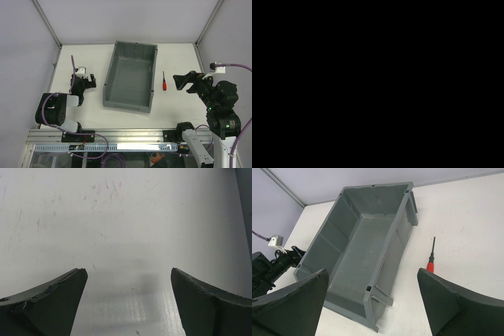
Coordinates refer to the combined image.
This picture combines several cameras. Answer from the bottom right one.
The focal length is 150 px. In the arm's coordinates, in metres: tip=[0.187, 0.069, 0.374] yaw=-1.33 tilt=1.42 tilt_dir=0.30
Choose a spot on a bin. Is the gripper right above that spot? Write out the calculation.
Bin: at (385, 252)
Spot straight below the gripper: (421, 317)
Error right in the picture ≈ -0.048 m
Error up in the picture ≈ 0.140 m
Picture right, in the arm's axes = (cos(yaw), sin(yaw)) = (cos(-1.33), sin(-1.33)) = (0.238, -0.971)
Picture up, in the arm's axes = (-sin(yaw), cos(yaw)) = (0.971, 0.238)
Move = error right × picture right + error up × picture up = -0.048 × (0.238, -0.971) + 0.140 × (0.971, 0.238) = (0.125, 0.080) m
New position = tip + move = (0.187, 0.069) + (0.125, 0.080) = (0.312, 0.149) m
Distance to move = √(0.125² + 0.080²) = 0.148 m
Lined up (within 0.02 m)? 0.148 ≥ 0.02, so no
